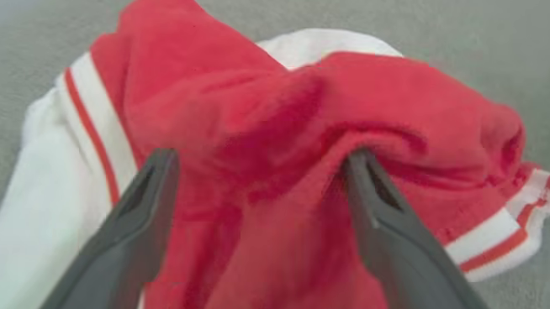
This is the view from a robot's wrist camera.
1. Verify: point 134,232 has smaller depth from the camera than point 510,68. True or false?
True.
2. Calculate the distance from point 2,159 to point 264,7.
Around 0.180 meters.
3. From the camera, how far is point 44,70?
Around 0.222 meters.
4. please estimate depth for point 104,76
Around 0.167 meters.
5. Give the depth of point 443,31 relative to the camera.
Around 0.298 meters.
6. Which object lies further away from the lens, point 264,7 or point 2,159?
Point 264,7.
